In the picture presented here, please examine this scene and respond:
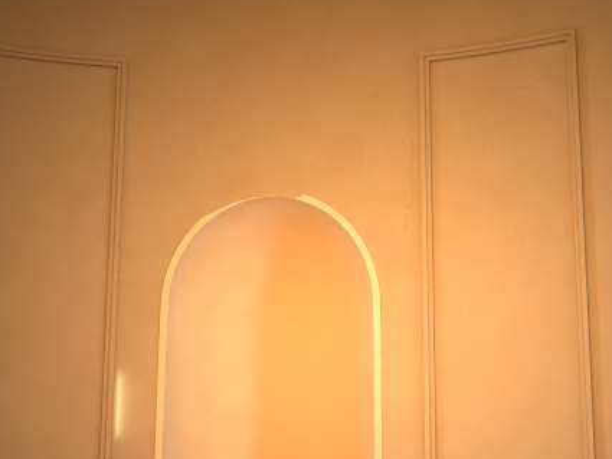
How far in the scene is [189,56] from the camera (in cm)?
594

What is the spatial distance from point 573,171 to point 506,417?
107cm

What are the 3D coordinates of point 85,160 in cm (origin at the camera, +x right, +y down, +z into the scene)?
(-97, -30, 574)

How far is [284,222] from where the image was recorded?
5901mm

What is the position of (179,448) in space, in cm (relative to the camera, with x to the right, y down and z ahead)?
(-56, 96, 560)

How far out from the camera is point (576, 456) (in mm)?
5027

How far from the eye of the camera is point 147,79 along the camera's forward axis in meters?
5.89

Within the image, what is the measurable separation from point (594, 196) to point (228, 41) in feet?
6.04

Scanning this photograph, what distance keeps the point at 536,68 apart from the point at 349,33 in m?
0.89

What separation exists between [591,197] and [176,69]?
197cm

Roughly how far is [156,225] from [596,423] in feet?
6.88

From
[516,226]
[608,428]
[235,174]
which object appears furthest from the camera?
[235,174]

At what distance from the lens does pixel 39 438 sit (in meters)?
5.35

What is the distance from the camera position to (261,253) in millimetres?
5991

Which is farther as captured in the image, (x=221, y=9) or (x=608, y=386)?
(x=221, y=9)

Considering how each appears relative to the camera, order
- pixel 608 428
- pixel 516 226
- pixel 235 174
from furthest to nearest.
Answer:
pixel 235 174 → pixel 516 226 → pixel 608 428

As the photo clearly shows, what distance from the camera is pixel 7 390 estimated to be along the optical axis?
5375mm

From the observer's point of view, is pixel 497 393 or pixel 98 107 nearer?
pixel 497 393

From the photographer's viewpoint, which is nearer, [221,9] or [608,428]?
[608,428]

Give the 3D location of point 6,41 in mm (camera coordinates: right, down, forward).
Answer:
(-1328, -833, 5824)

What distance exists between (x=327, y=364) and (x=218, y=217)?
0.84 meters

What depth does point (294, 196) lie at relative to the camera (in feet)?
18.8

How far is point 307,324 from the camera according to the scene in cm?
598
